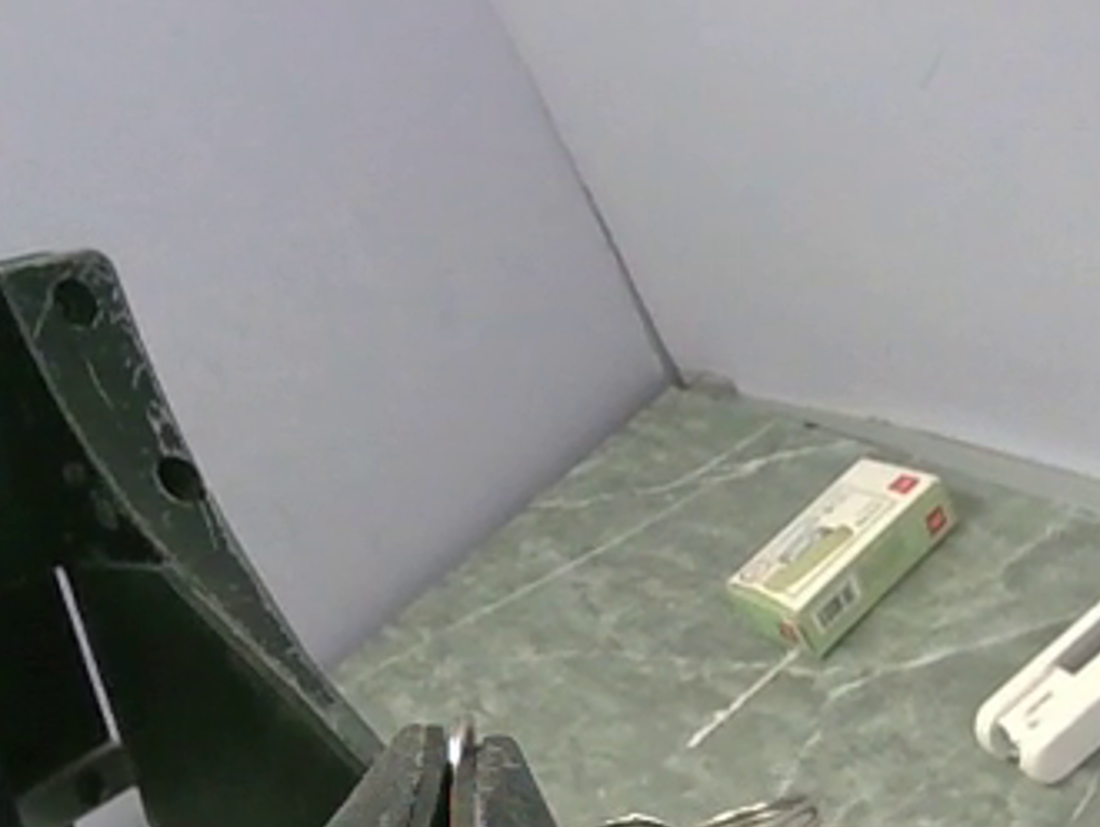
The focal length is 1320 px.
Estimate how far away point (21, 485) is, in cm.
21.0
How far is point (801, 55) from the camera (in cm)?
64.5
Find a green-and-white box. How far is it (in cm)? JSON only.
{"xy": [881, 515], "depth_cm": 67.3}
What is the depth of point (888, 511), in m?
0.673
